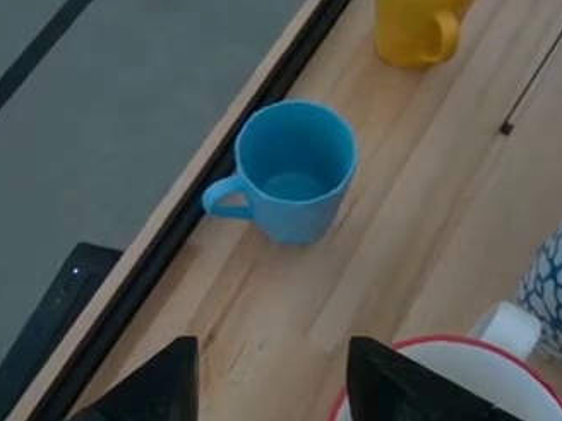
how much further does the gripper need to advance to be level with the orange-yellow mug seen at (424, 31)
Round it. I'd say 41 cm.
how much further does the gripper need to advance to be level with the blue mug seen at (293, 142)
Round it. I'd say 36 cm.
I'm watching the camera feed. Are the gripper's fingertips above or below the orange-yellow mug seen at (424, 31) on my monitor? The gripper's fingertips appear below the orange-yellow mug seen at (424, 31) in the image.
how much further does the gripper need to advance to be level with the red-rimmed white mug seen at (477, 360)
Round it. I'd say 7 cm.
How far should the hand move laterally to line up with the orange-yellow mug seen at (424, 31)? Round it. My estimate is 15 cm to the right.
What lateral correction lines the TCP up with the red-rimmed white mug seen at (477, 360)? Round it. 7 cm to the right.
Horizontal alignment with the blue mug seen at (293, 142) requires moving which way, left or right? right
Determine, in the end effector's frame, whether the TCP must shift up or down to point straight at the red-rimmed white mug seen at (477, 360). Move the gripper down.
